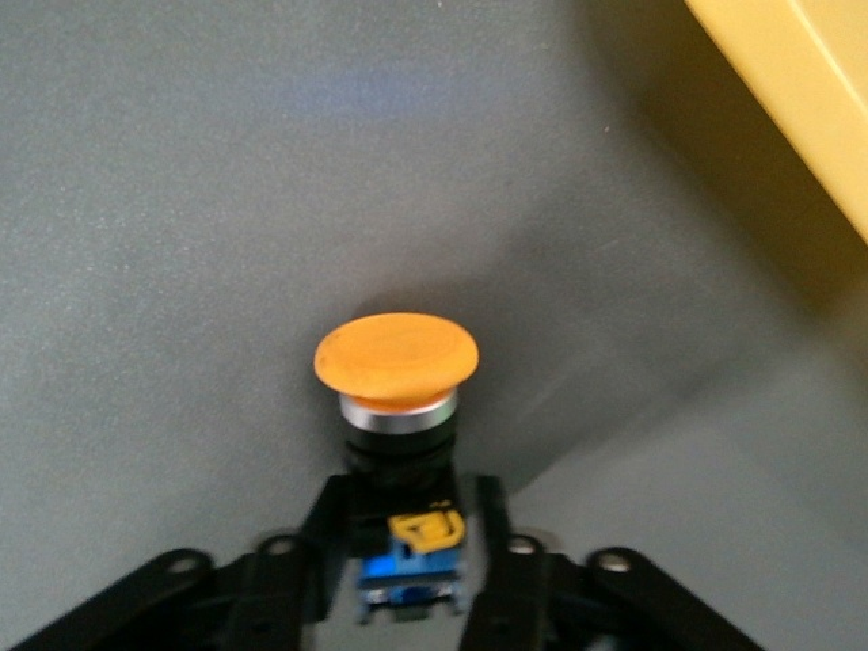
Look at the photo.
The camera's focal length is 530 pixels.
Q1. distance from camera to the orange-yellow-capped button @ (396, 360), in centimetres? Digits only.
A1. 12.1

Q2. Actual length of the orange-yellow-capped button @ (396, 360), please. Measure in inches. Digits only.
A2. 1.5

